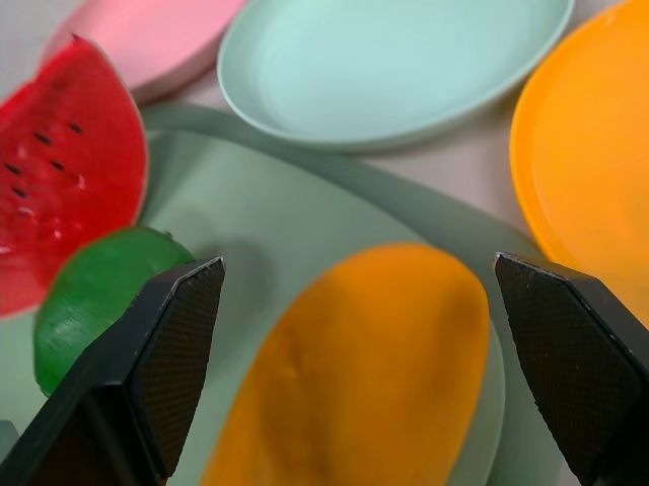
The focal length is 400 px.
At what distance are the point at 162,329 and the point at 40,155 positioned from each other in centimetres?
16.5

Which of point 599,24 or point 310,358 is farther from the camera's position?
point 599,24

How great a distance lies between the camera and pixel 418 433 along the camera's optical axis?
0.337 ft

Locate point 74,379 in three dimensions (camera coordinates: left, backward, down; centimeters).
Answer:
(3.5, -5.7, 2.0)

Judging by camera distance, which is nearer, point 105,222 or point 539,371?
point 539,371

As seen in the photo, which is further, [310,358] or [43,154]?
[43,154]

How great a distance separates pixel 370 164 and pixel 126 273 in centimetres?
12.0

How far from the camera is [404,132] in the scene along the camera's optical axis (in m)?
0.182

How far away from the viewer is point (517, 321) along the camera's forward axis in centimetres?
8.9

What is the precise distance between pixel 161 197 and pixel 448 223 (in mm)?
158

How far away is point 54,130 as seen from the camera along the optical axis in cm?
18.3

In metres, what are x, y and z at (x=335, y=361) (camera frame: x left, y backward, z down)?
(-0.004, -0.109, 0.033)

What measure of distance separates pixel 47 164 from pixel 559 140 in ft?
0.744

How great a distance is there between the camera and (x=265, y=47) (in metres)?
0.265

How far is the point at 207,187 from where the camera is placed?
0.730ft

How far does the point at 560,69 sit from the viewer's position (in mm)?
174

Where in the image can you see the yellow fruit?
[355, 363]

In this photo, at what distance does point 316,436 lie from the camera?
0.333 feet
